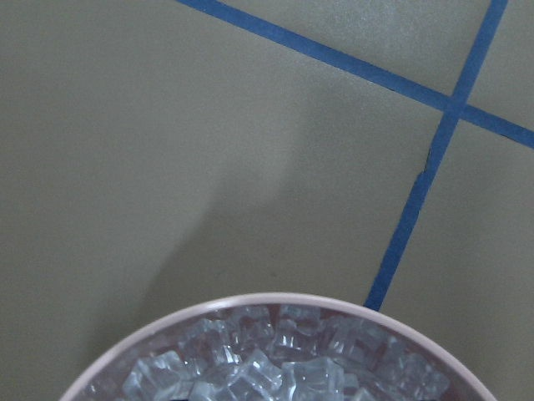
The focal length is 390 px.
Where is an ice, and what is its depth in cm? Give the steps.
Position in the image: (160, 378)
Edge pixels: (123, 387), (187, 371)
Span in the image = sqrt((187 - 123)**2 + (387 - 371)**2) = 66 px
Real span ~ 3.0 cm
Depth = focal length * real span / span in the image = 390 * 3.0 / 66 = 17.7 cm
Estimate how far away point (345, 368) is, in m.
0.18
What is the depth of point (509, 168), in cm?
23.9
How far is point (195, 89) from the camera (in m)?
0.24
